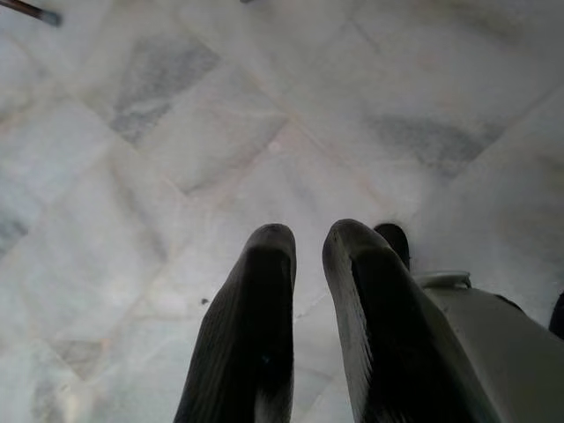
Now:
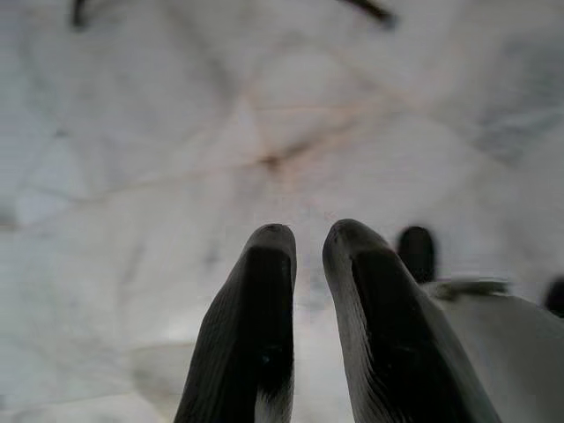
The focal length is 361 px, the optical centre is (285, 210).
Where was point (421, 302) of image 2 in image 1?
on the gripper
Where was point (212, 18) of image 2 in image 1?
out of view
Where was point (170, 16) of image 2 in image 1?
out of view
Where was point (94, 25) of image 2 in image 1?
out of view
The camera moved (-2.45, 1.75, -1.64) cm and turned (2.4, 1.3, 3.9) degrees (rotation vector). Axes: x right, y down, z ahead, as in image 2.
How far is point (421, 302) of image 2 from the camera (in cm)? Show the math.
Same point in image 1: it moves with the camera, so can't triangulate
Depth by eye: about 6.5 cm
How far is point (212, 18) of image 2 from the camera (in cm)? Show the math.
Same point in image 1: out of view, so can't triangulate
Depth by eye: about 74.7 cm
